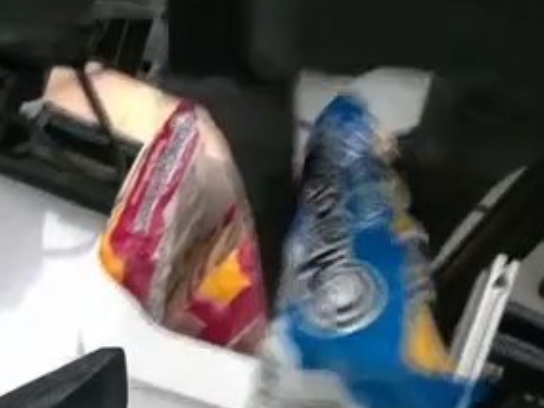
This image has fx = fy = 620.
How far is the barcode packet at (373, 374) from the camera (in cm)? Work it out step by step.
Actual size ≈ 3.7 cm
Edges: (263, 349), (466, 395)
Apparent size = √((466 − 263)² + (395 − 349)²) = 208 px
Distance from the camera = focal length × actual size / apparent size = 620 × 3.7 / 208 = 11.0 cm
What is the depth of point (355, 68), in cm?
8.5
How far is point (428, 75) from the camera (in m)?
0.085
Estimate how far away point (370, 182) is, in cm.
14.5
